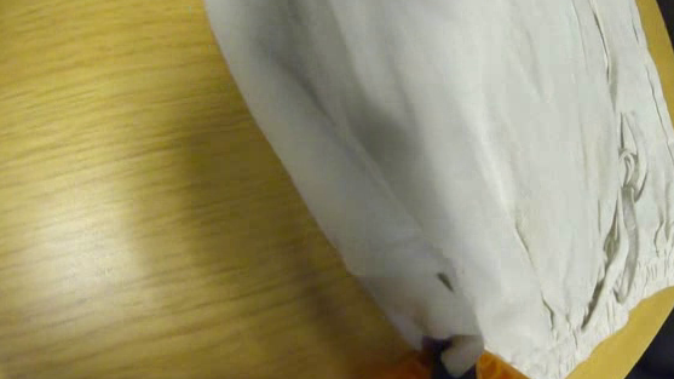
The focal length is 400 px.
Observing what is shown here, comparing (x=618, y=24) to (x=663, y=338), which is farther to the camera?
(x=663, y=338)

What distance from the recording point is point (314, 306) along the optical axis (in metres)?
0.116

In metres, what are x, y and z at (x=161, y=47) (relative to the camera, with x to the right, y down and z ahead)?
(-0.054, -0.044, 0.097)

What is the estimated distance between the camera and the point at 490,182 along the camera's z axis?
14.0 cm

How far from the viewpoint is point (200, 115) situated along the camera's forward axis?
0.103 meters

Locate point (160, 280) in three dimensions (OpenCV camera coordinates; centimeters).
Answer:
(-5.0, 2.7, 9.7)

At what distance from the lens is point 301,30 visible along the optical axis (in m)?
0.110

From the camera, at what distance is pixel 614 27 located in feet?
0.701

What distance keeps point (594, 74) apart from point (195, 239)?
0.748 feet

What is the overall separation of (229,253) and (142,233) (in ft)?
0.086

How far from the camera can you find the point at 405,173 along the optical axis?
0.126m

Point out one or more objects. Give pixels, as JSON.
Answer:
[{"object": "trousers", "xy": [420, 38]}]

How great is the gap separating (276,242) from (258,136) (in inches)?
1.38

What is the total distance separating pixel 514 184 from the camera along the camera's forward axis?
148mm

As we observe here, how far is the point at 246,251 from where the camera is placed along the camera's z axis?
10.8 centimetres

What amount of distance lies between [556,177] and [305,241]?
0.121 meters

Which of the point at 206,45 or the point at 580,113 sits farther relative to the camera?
the point at 580,113
